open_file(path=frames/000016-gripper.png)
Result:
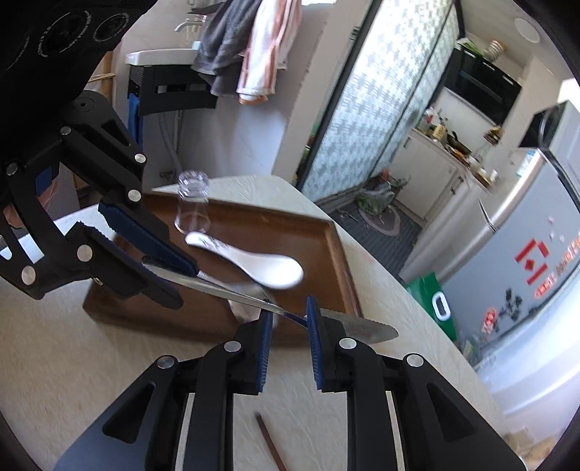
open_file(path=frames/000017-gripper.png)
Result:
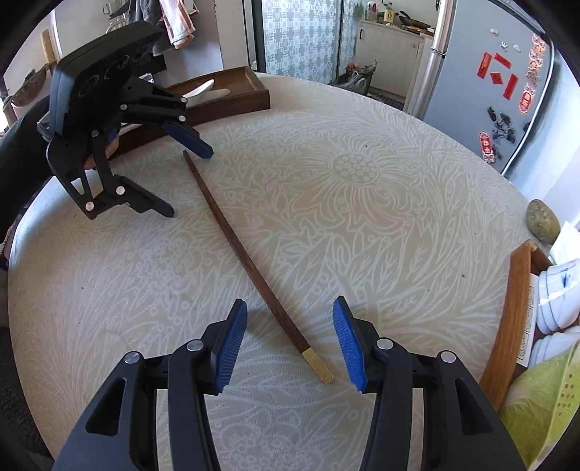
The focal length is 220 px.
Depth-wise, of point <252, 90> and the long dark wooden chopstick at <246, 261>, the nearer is the long dark wooden chopstick at <246, 261>.
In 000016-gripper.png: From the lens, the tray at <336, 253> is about 286 mm away.
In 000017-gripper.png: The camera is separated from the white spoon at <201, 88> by 253 mm.
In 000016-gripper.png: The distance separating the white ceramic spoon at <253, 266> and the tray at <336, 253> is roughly 116 mm.
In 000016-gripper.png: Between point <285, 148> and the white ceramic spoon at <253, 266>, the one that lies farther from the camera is point <285, 148>.
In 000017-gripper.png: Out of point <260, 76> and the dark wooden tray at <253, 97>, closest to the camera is the dark wooden tray at <253, 97>.
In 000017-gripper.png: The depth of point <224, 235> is 155 mm.
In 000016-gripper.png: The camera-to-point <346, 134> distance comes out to 943 mm.
